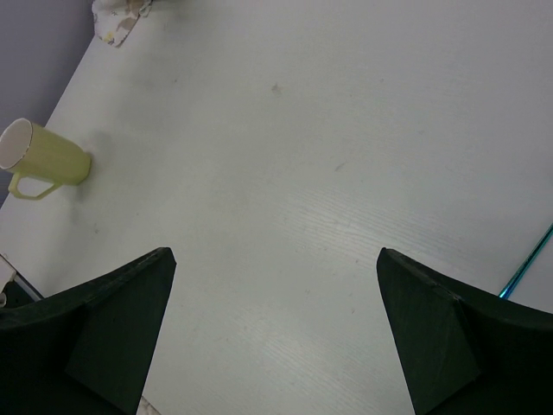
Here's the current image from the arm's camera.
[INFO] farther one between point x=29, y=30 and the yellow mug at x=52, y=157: Point x=29, y=30
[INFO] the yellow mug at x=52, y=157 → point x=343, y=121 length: 0.436 metres
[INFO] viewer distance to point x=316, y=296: 0.368 metres
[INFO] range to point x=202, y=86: 0.522 metres
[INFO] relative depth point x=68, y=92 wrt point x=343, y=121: 0.271 metres
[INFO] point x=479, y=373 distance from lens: 0.072 metres
